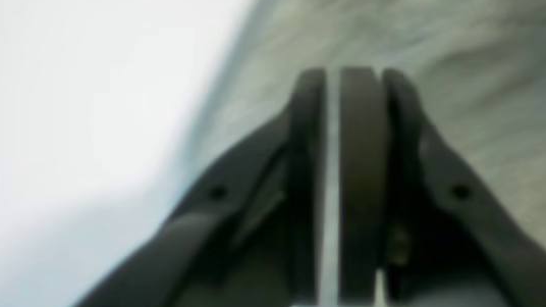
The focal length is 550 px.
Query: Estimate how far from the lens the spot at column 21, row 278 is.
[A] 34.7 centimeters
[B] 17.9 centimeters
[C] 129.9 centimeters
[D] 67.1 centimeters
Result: [B] 17.9 centimeters
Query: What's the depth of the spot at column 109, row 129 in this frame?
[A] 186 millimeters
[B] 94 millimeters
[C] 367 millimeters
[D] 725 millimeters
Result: [A] 186 millimeters
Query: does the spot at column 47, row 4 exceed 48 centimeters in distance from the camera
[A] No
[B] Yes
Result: [A] No
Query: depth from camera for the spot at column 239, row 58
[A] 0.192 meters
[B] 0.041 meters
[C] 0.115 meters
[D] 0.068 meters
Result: [A] 0.192 meters
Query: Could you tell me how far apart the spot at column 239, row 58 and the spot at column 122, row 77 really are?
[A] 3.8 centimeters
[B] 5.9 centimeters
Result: [A] 3.8 centimeters
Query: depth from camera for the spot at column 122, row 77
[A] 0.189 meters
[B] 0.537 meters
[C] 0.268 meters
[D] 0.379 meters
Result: [A] 0.189 meters
